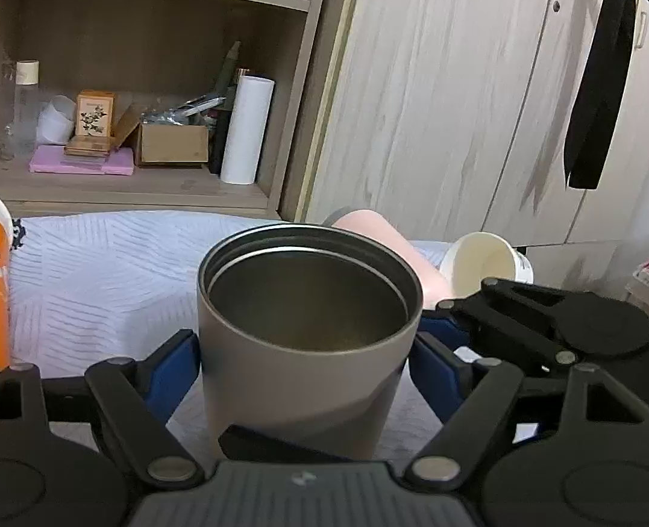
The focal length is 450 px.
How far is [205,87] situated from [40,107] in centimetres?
33.0

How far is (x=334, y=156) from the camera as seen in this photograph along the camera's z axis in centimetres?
64.5

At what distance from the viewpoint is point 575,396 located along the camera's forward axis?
3.10 inches

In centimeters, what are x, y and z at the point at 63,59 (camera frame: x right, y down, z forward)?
(-48.4, -37.4, 67.2)

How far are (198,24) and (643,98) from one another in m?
1.121

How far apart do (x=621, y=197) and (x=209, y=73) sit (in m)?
1.147

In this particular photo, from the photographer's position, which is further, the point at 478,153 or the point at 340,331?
the point at 478,153

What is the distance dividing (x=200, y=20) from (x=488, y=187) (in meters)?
0.636

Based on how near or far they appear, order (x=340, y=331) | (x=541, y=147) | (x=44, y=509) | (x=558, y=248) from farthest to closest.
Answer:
(x=558, y=248) → (x=541, y=147) → (x=340, y=331) → (x=44, y=509)

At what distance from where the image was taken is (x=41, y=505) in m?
0.047

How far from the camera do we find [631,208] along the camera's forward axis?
1.158 m

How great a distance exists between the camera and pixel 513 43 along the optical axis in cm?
65.7

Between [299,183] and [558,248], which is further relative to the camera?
[558,248]

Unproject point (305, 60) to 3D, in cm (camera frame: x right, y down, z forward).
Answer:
(-2.6, -29.8, 61.5)

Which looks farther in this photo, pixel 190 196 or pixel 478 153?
pixel 478 153

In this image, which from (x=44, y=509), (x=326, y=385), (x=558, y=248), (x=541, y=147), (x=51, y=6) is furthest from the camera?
(x=558, y=248)

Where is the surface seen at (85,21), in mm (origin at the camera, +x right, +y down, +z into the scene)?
(-436, -440, 654)

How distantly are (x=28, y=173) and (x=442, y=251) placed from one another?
23.86 inches

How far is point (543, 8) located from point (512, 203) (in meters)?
0.396

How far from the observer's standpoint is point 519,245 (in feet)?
3.110

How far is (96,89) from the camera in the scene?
0.732 m

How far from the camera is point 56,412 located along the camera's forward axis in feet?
0.280

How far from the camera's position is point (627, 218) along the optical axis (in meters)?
1.173
